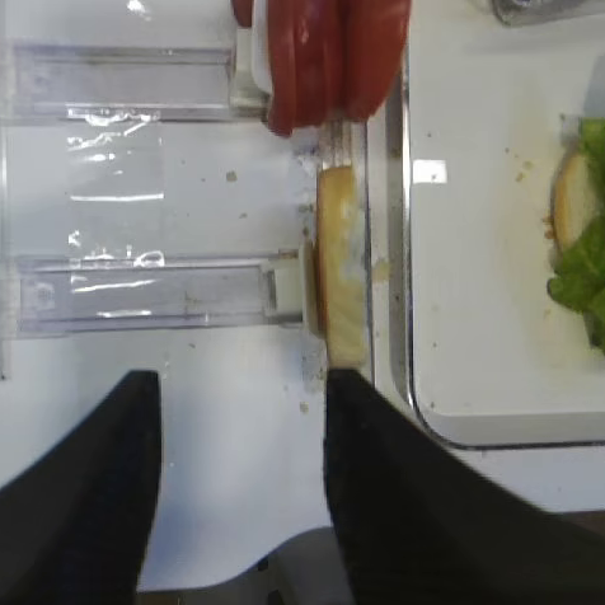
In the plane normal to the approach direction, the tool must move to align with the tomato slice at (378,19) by 2 inches right and 3 inches up.
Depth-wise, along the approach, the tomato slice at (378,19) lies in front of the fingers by 6 inches.
